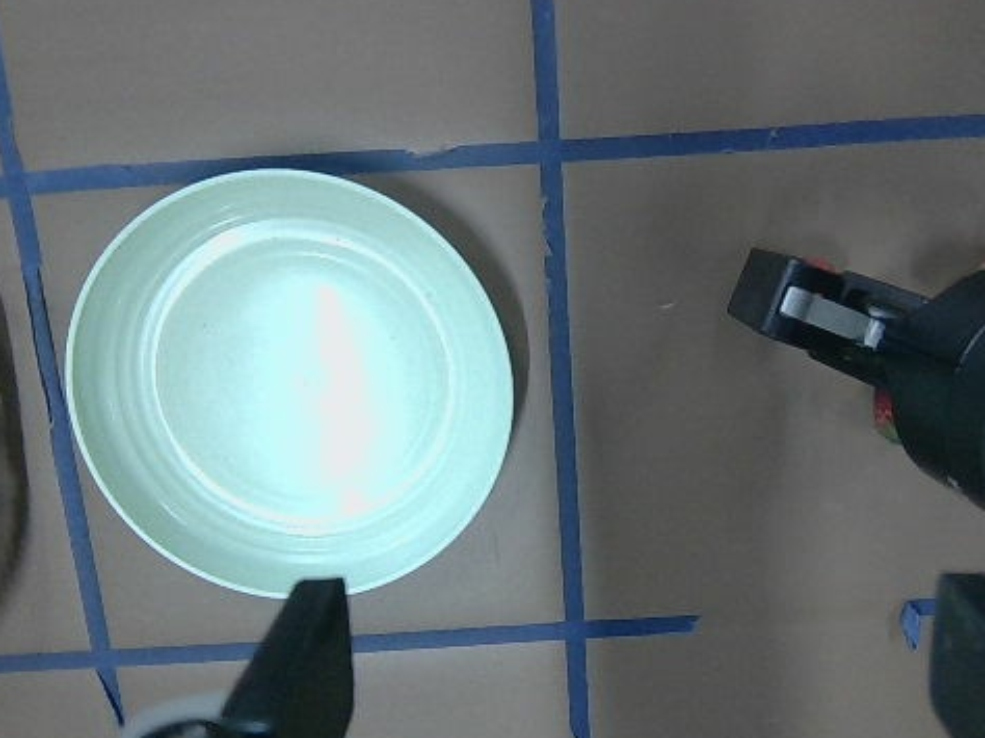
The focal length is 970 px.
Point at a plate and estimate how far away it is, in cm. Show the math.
Position in the image: (287, 364)
Edges: (69, 394), (511, 369)
Apparent size = sqrt((511 - 69)^2 + (394 - 369)^2) = 443 px
Actual size: about 19.8 cm
Distance from the camera = focal length * actual size / apparent size = 970 * 19.8 / 443 = 43.4 cm
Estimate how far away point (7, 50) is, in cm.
41.6
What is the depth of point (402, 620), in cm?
48.7
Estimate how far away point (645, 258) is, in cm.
44.5
